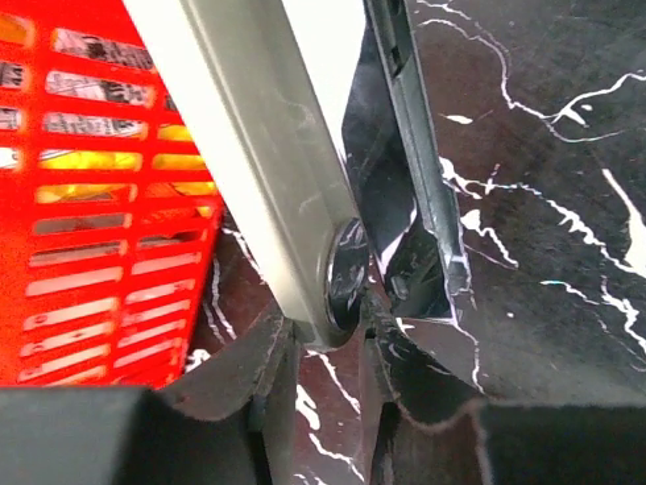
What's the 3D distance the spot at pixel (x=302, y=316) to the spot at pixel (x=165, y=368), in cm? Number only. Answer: 23.1
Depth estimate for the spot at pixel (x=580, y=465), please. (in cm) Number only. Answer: 3.1
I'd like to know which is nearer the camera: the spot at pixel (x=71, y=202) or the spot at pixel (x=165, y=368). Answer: spot at pixel (x=71, y=202)
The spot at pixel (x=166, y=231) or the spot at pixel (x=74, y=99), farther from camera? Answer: spot at pixel (x=166, y=231)
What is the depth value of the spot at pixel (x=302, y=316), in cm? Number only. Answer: 11.8
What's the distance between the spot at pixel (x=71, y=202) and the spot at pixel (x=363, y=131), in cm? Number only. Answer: 15.7
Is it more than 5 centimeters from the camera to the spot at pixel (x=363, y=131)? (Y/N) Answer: Y.
